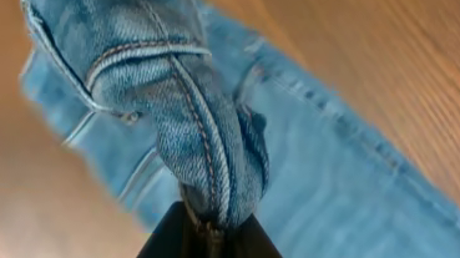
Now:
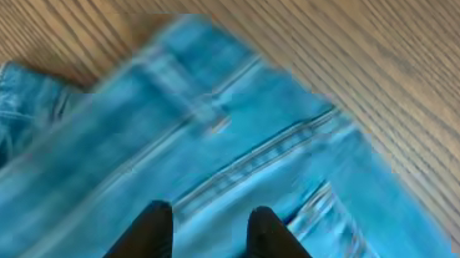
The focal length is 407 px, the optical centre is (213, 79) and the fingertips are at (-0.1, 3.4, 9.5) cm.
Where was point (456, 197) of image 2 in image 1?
out of view
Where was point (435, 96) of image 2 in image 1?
[455, 69]
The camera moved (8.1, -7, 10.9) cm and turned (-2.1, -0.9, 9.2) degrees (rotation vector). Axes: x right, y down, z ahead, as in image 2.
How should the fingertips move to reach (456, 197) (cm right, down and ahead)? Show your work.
Same point in image 1: out of view, so can't triangulate
Depth ≈ 25.2 cm
Right of the camera ≈ 15.3 cm
Down from the camera ≈ 7.4 cm
From the fingertips = (right, down, depth) − fingertips = (15.3, 7.4, 25.2) − (-0.1, 3.4, 9.5) = (15.4, 4.0, 15.7) cm
Between the fingers? no
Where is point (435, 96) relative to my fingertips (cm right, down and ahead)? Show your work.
Same point in image 1: (455, 69)
Lens distortion: small
With the camera's turn undone = (455, 69) rotated by (2.1, 0.9, -9.2) degrees = (459, 14)
Disparity in y = 14 − 96 = -82 px
Pixels from centre = 14 − 79 = -65 px
Depth = (focal length × move down − pixels from centre × move ahead) / disparity = (407 × (-7) − (-65) × 10.9) / (-82) = (-2849 − (-708.5)) / (-82) = -2140.5 / (-82) = 26.1 cm
Right of the camera ≈ 14.4 cm
Down from the camera ≈ 1.1 cm
From the fingertips = (right, down, depth) − fingertips = (14.4, 1.1, 26.1) − (-0.1, 3.4, 9.5) = (14.5, -2.3, 16.6) cm
Between the fingers? no
